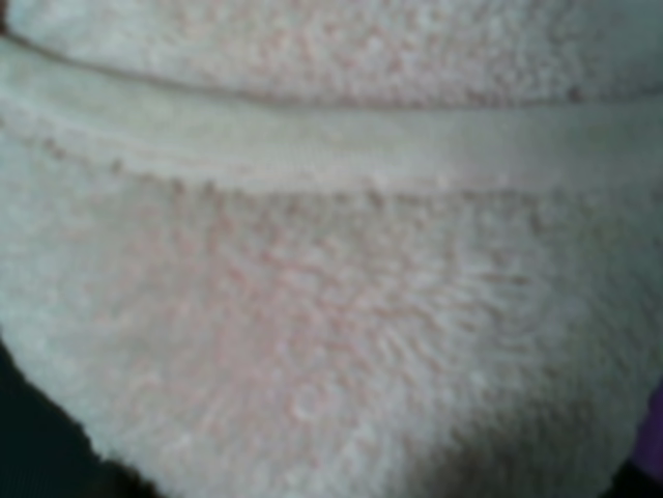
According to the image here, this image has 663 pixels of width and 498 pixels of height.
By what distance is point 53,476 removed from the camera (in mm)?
254
